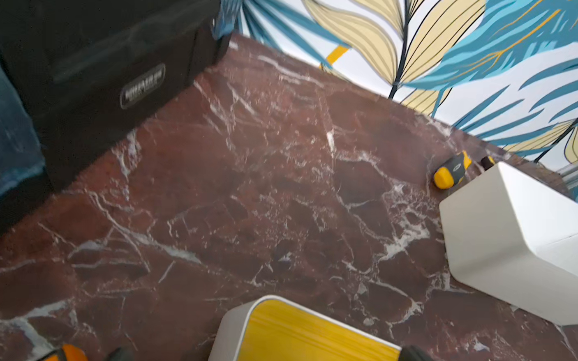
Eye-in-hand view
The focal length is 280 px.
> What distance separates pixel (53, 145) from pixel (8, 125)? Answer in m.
Around 0.051 meters
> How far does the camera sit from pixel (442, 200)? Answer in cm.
Around 44.4 centimeters
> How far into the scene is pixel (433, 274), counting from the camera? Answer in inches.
Around 14.3 inches
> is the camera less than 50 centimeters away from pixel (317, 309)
Yes
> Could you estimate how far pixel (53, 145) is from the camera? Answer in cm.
Around 17.9 centimeters
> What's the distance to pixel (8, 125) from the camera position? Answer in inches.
Around 5.2 inches
